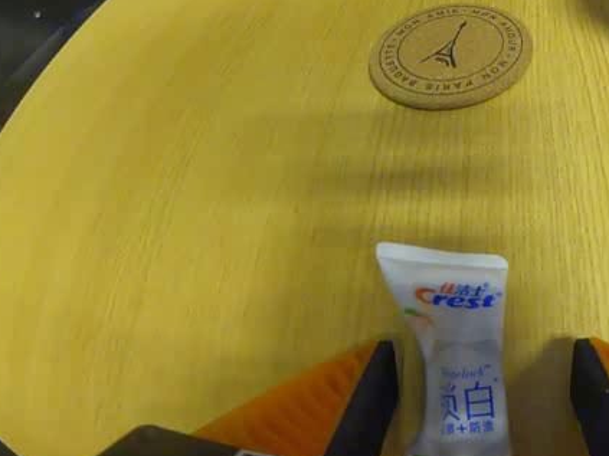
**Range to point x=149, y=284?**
9.1 in

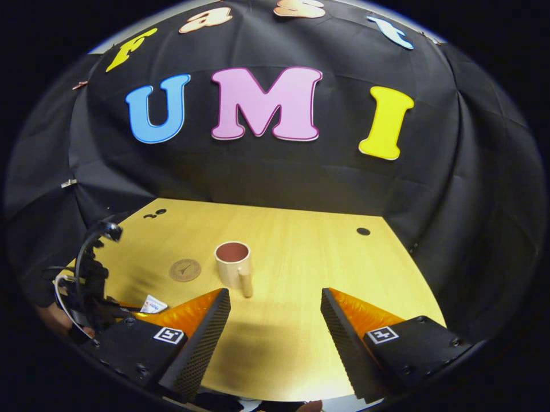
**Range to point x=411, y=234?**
28.9 in

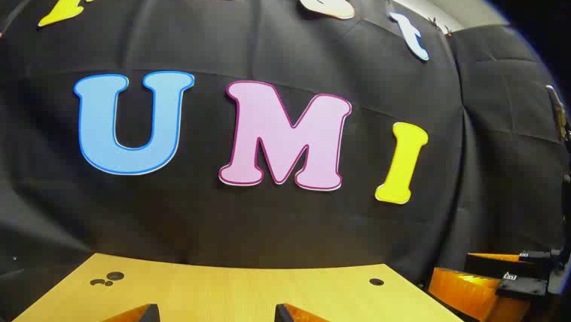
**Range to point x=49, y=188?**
17.5 in

